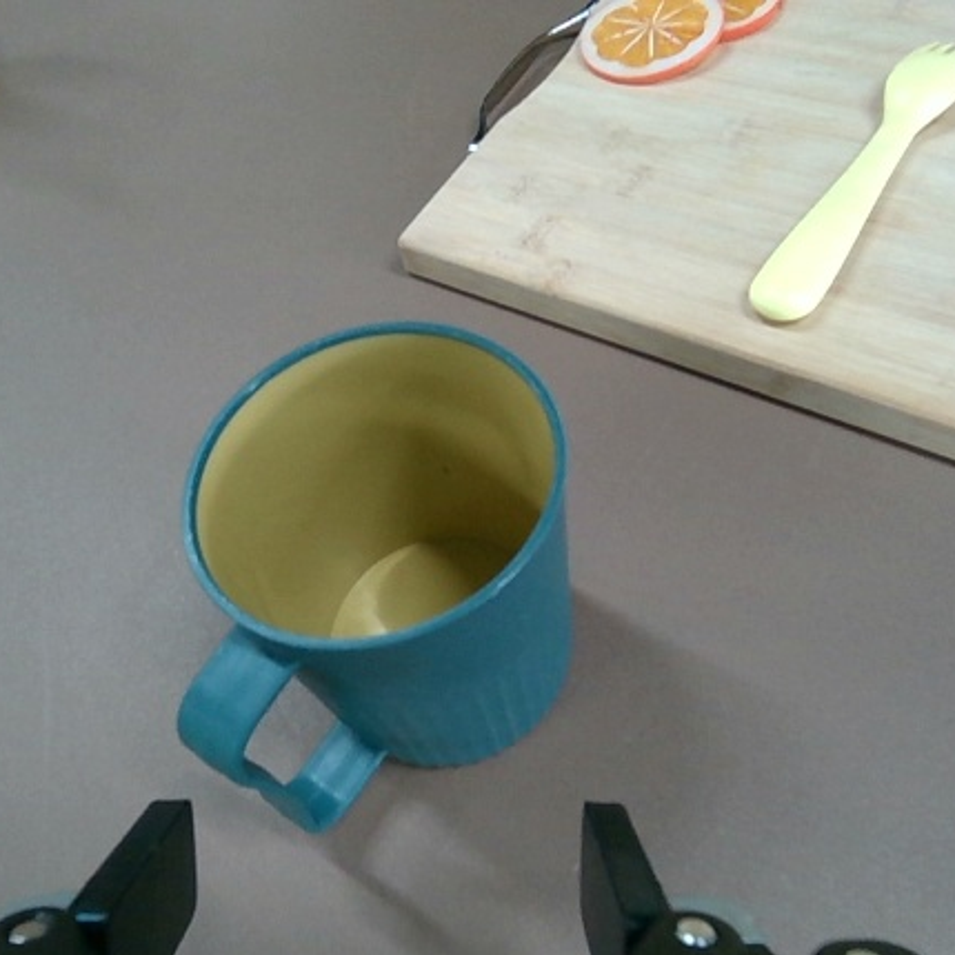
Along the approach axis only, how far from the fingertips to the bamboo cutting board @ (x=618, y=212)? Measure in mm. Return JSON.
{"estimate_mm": 171}

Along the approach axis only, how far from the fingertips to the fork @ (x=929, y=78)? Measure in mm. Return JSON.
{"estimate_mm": 168}

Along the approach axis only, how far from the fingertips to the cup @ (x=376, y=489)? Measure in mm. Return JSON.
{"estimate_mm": 90}

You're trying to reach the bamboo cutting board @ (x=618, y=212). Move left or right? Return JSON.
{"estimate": "right"}

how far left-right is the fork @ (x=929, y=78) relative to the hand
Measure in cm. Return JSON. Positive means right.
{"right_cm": 18.9}

